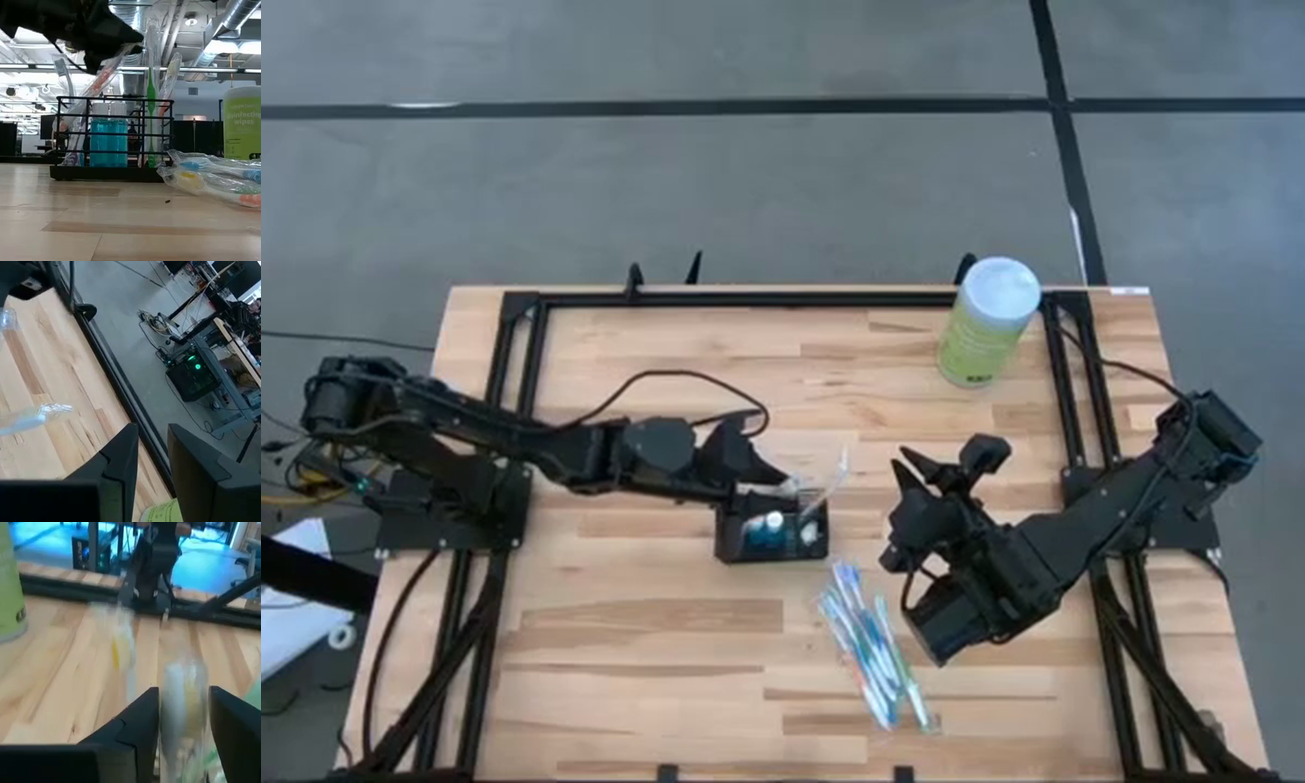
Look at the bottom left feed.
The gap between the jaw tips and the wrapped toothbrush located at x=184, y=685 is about 0.013 m.
